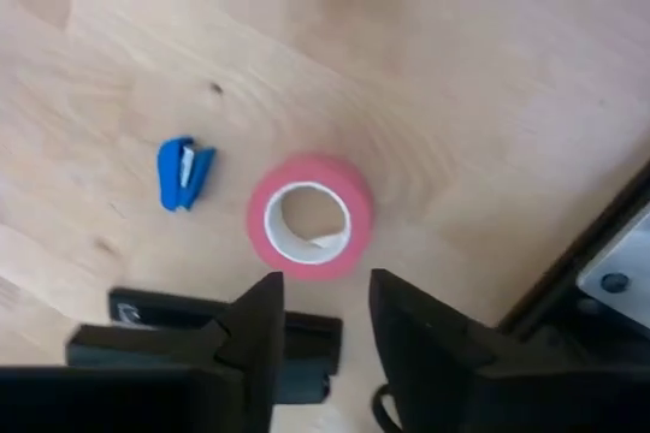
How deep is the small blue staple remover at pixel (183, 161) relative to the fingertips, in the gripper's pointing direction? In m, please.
0.106 m more.
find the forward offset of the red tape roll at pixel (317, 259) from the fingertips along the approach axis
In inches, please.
I'd say 3.2 in.
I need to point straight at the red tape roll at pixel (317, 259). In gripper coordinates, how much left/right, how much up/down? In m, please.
Move the gripper 0.004 m right and 0.033 m down.
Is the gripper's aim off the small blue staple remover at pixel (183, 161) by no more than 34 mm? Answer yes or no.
No.
